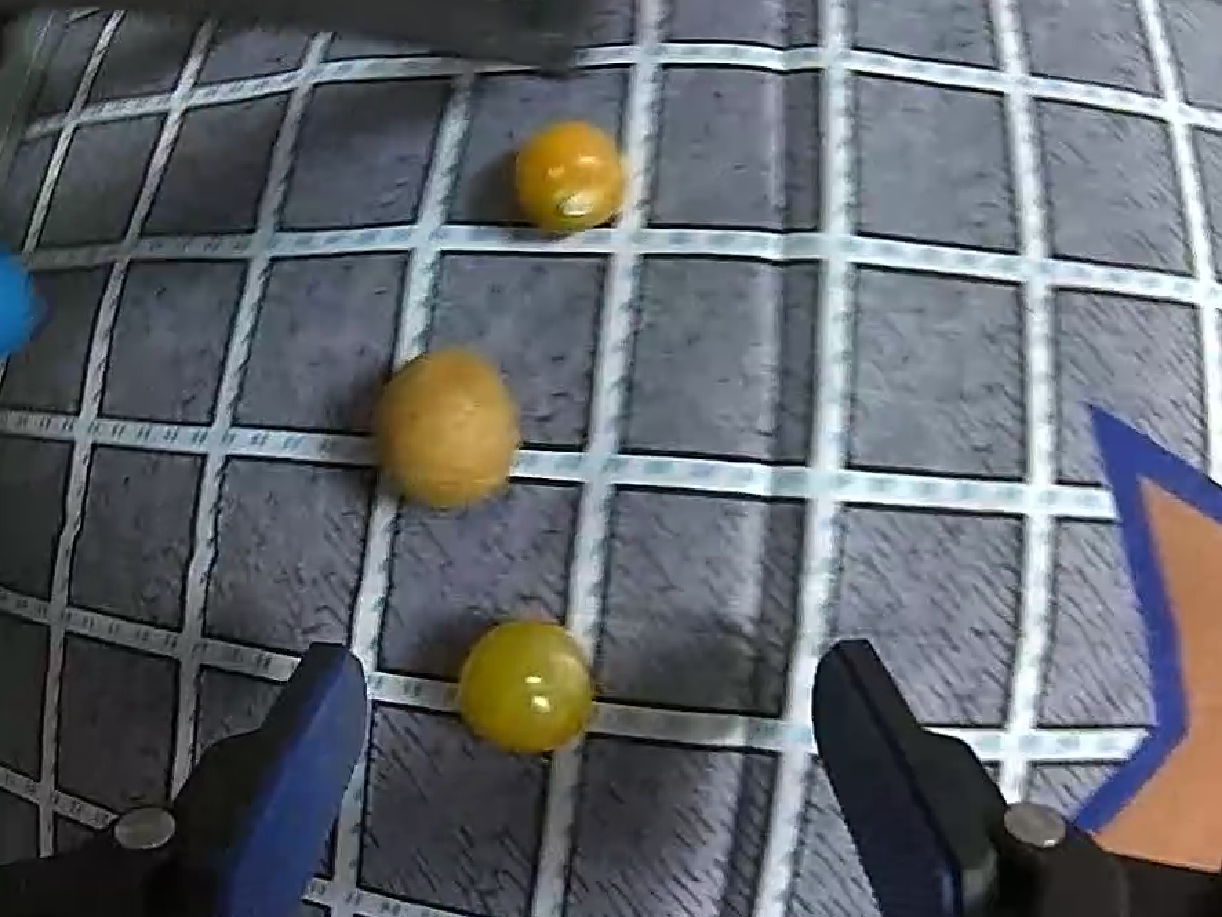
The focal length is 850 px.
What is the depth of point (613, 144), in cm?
16.1
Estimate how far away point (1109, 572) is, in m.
0.129
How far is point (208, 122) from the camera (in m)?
0.182
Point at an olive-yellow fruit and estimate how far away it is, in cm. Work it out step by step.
Position in the image: (450, 432)
Endpoints: (436, 351), (459, 506)
Size in the image = sqrt((459 - 436)^2 + (506 - 351)^2) = 157 px
True size ≈ 2.6 cm
Depth = focal length * true size / size in the image = 850 * 2.6 / 157 = 14.1 cm
